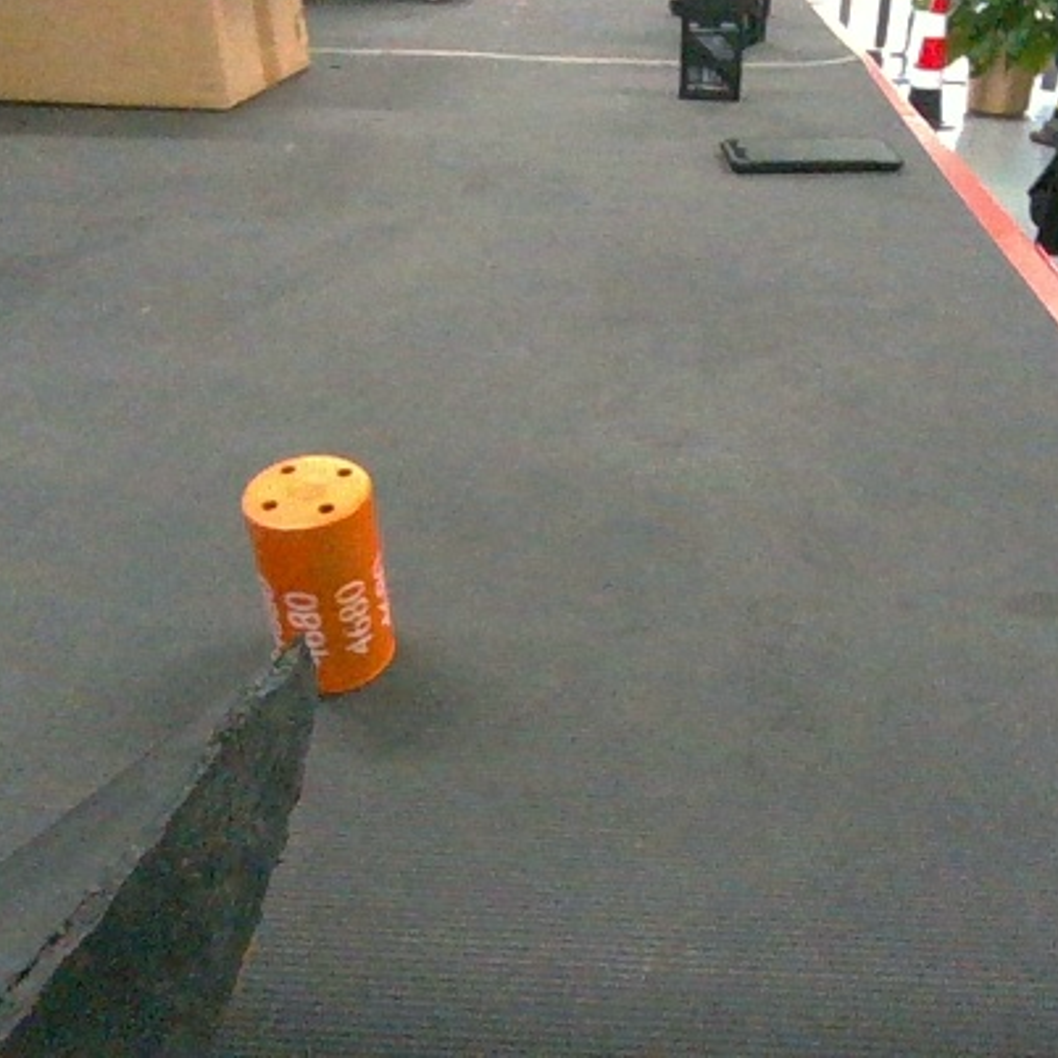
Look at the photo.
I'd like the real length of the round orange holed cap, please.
Around 9.0 cm, longest side.
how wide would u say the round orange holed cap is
Just about 4.2 cm.
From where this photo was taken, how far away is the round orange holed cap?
37.0 cm or so.
